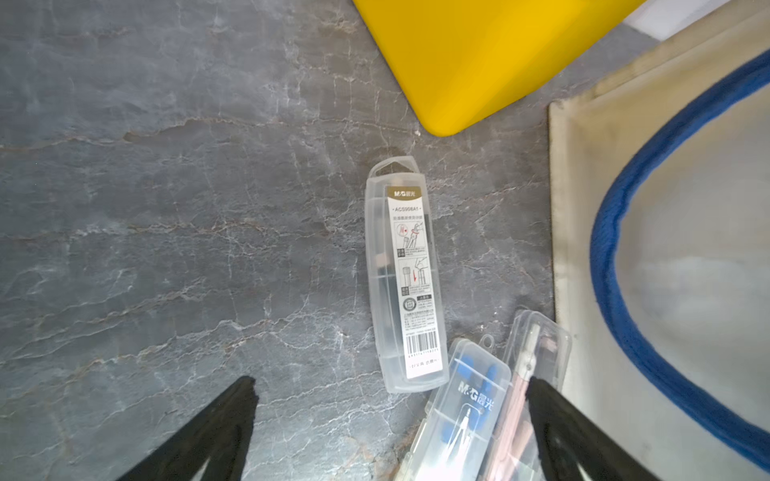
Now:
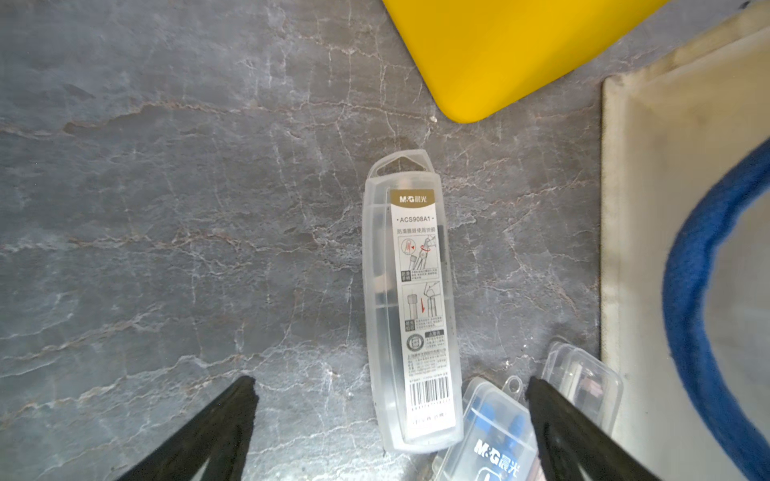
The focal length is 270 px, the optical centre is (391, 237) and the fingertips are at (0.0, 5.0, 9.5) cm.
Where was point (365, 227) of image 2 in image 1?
[367, 215]
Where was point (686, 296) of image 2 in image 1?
[603, 256]
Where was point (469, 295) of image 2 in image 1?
[450, 272]
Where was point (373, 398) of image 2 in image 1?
[377, 352]
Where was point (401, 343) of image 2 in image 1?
[399, 304]
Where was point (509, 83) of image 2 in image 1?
[477, 104]
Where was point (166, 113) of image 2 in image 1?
[206, 126]
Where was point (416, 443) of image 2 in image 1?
[413, 383]
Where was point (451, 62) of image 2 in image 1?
[432, 85]
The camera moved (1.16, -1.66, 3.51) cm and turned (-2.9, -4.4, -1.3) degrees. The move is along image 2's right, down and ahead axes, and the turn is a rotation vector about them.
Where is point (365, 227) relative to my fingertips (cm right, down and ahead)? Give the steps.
In image 1: (367, 215)
Lens distortion: small
Corrected for the turn = (367, 215) rotated by (2.9, 4.4, 1.3) degrees = (388, 201)
Shift in y = 201 - 227 = -26 px
Pixels from centre = 201 - 237 = -36 px
Depth = (focal length * move down - pixels from centre * move ahead) / shift = (270 * (-1.66) - (-36) * 3.51) / (-26) = (-448.2 - (-126.36)) / (-26) = -321.84 / (-26) = 12.4 cm
Right of the camera = (x - centre x) * depth / focal length = (365 - 391) * 12.4 / 270 = -1.2 cm
Down from the camera = (y - centre y) * depth / focal length = (227 - 237) * 12.4 / 270 = -0.5 cm
From the fingertips = (right, down, depth) - fingertips = (-1.2, -0.5, 12.4) - (0.0, 5.0, 9.5) = (-1.2, -5.5, 2.9) cm
Would closing now pinch that exact spot? no
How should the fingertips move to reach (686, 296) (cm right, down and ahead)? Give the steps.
In image 1: (603, 256)
Lens distortion: small
Corrected for the turn = (603, 256) rotated by (2.9, 4.4, 1.3) degrees = (638, 248)
Shift in x = 638 - 686 = -48 px
Pixels from centre = 638 - 391 = 247 px
Depth = (focal length * move right - pixels from centre * move ahead) / shift = (270 * 1.16 - 247 * 3.51) / (-48) = (313.2 - 866.97) / (-48) = -553.77 / (-48) = 11.5 cm
Right of the camera ~ 12.6 cm
Down from the camera ~ 2.3 cm
From the fingertips = (right, down, depth) - fingertips = (12.6, 2.3, 11.5) - (0.0, 5.0, 9.5) = (12.6, -2.7, 2.0) cm
Would closing now pinch that exact spot? no
